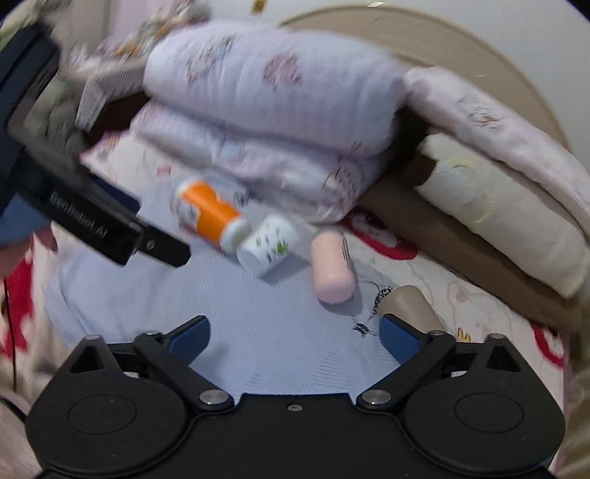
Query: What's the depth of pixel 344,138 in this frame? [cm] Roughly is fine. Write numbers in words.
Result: forty-four centimetres
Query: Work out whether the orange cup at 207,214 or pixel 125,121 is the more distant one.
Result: pixel 125,121
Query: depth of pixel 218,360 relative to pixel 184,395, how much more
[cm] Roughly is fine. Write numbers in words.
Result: twenty-six centimetres
